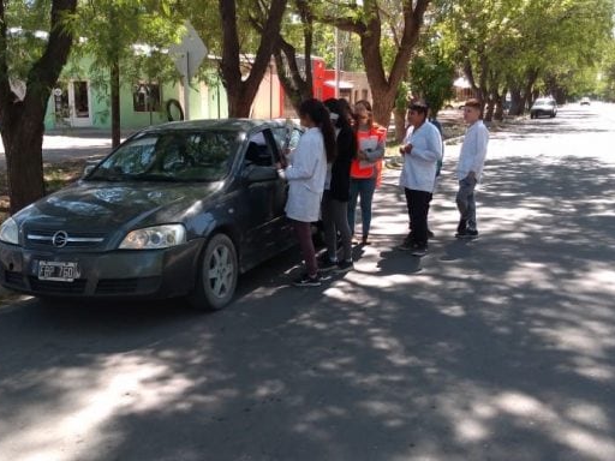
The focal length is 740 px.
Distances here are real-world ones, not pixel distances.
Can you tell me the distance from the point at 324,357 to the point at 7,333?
8.09 feet

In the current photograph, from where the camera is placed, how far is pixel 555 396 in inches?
163

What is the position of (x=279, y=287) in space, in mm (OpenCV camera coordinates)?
(-255, 516, 6677)

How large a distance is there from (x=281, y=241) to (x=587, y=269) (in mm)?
2939

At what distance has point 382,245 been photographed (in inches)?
332

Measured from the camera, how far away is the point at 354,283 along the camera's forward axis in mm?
6753

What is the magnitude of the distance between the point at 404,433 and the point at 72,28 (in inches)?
217

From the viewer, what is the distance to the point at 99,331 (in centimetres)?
550

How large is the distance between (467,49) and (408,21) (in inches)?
630

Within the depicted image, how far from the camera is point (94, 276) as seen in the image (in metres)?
5.32

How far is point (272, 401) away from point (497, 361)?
1517 millimetres

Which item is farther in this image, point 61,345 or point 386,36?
point 386,36

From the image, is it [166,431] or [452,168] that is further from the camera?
[452,168]

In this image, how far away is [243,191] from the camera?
640cm

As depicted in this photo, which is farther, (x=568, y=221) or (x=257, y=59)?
(x=257, y=59)

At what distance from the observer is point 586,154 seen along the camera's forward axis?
790 inches

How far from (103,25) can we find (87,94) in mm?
25748

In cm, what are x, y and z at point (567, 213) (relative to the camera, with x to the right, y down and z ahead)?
(366, -24, 1037)

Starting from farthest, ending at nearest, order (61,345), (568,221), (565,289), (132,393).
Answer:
(568,221)
(565,289)
(61,345)
(132,393)

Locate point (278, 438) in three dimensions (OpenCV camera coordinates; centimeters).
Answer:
(-15, 104, 370)

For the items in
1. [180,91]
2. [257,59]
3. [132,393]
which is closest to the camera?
[132,393]

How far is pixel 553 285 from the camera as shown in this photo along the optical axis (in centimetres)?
652

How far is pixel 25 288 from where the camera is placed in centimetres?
558
